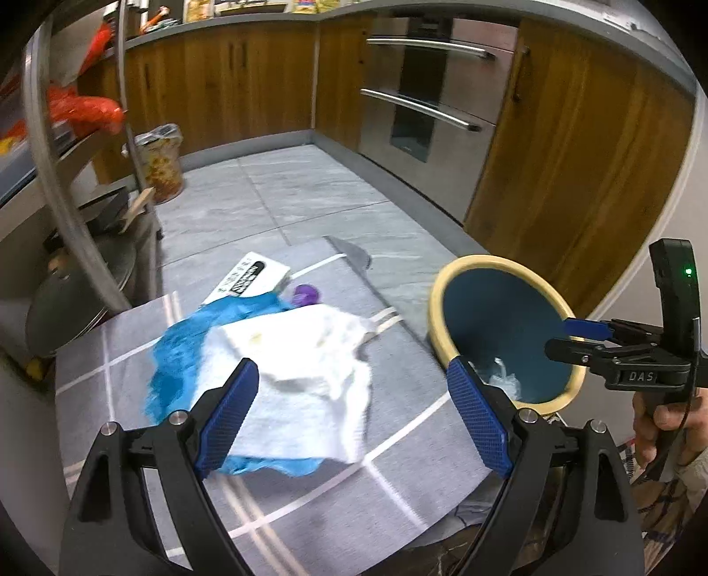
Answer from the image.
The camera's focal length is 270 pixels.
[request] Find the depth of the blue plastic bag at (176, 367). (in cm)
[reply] The depth is 19.3 cm.
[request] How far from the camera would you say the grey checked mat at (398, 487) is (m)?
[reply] Estimated at 0.202 m.
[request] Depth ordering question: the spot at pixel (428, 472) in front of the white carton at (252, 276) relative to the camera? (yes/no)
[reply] Yes.
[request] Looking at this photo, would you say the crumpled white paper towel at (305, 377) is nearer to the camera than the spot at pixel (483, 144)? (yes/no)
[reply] Yes.
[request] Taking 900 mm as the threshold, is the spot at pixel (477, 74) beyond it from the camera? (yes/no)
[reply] No.
